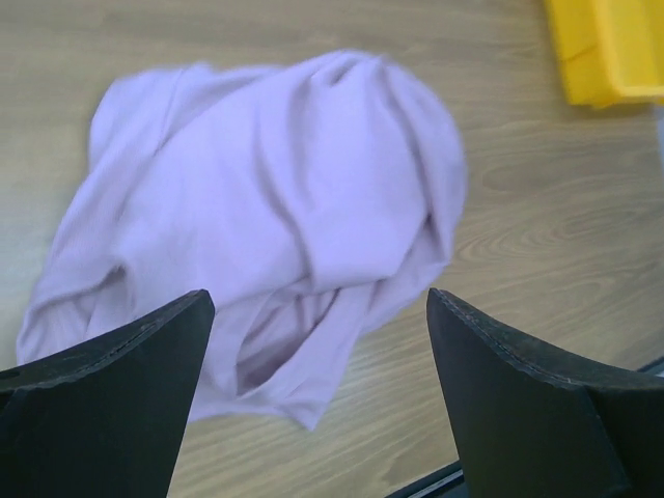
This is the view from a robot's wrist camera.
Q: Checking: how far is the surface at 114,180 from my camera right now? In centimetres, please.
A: 26.6 cm, roughly.
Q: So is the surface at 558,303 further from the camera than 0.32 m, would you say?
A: Yep.
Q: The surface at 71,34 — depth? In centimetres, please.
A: Somewhere near 26.6 cm.
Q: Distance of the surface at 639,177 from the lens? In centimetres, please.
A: I'd say 55.0 cm.
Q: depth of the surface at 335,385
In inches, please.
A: Looks like 12.5 in.
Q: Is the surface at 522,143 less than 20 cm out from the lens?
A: Nope.
